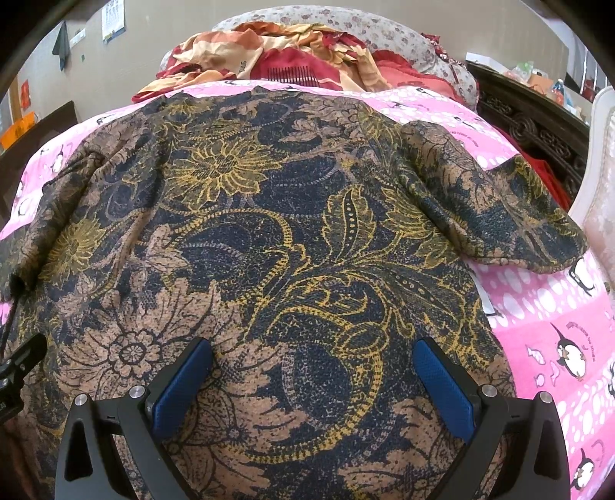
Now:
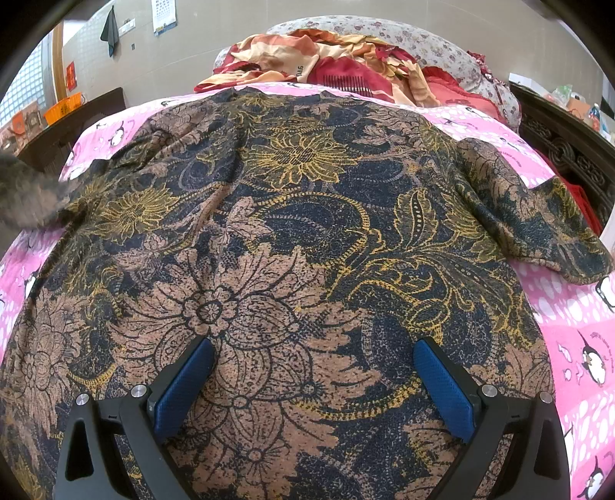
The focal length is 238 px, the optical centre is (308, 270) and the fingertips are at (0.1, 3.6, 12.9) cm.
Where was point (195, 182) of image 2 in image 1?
[120, 210]
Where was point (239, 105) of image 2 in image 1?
[165, 115]
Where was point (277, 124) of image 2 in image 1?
[200, 132]
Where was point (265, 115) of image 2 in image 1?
[189, 123]
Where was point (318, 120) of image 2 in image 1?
[243, 122]
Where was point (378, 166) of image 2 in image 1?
[306, 166]
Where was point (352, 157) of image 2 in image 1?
[277, 159]
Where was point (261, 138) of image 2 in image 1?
[183, 150]
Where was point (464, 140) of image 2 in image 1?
[408, 124]
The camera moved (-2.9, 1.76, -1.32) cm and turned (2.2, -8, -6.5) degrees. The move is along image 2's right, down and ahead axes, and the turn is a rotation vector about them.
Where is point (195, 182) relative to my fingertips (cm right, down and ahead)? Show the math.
Same point in image 1: (120, 210)
Lens distortion: too large to triangulate
Depth ≈ 18.2 cm
Right of the camera ≈ -9.9 cm
Down from the camera ≈ -7.7 cm
Offset = (right, down, depth) − fingertips = (-9.9, -7.7, 18.2) − (0.1, 3.6, 12.9) = (-10.0, -11.3, 5.3) cm
Between the fingers? no
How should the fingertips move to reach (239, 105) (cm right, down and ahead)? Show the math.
Same point in image 1: (165, 115)
Lens distortion: too large to triangulate
Depth ≈ 22.7 cm
Right of the camera ≈ -8.4 cm
Down from the camera ≈ -19.9 cm
Offset = (right, down, depth) − fingertips = (-8.4, -19.9, 22.7) − (0.1, 3.6, 12.9) = (-8.5, -23.5, 9.8) cm
Between the fingers? no
